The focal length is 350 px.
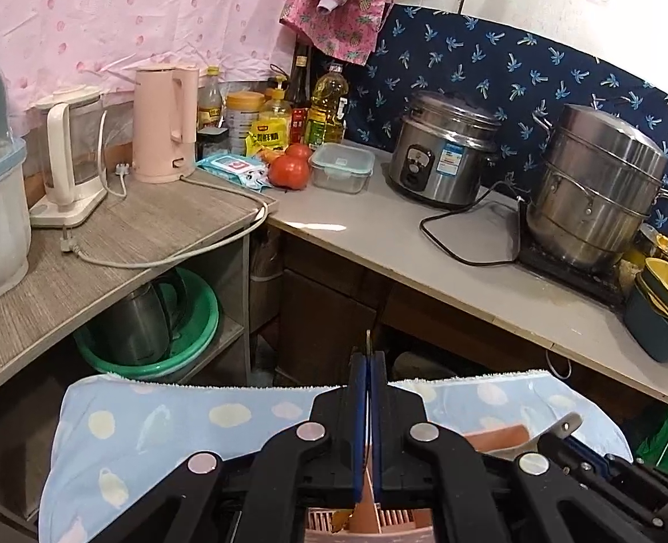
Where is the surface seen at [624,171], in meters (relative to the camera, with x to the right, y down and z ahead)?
(0.533, -0.188, 0.467)

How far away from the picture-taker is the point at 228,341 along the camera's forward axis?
810mm

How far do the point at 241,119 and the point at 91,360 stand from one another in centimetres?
65.4

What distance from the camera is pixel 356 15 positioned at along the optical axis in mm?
858

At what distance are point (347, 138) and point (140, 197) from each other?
2.707 ft

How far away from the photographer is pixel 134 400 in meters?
0.33

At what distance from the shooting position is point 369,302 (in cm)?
80.2

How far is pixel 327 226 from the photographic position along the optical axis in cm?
67.1

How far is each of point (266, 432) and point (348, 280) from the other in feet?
1.67

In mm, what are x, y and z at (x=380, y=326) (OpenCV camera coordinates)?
(108, 130, 819)

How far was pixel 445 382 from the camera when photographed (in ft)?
1.47

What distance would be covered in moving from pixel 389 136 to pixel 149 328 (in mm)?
941

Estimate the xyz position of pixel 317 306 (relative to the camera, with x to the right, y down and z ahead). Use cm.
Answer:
(-4.3, 8.8, 89.2)

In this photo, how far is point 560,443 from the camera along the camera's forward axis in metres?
0.17

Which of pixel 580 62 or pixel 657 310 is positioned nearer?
pixel 657 310

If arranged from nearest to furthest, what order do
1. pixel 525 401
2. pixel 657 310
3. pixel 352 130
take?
1. pixel 525 401
2. pixel 657 310
3. pixel 352 130

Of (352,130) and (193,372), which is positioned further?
(352,130)

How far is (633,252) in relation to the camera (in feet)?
2.09

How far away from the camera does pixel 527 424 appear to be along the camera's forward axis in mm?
354

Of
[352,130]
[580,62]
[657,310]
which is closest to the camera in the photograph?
[657,310]

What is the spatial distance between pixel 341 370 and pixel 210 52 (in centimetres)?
95.2

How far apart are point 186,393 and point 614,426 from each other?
56.9 cm
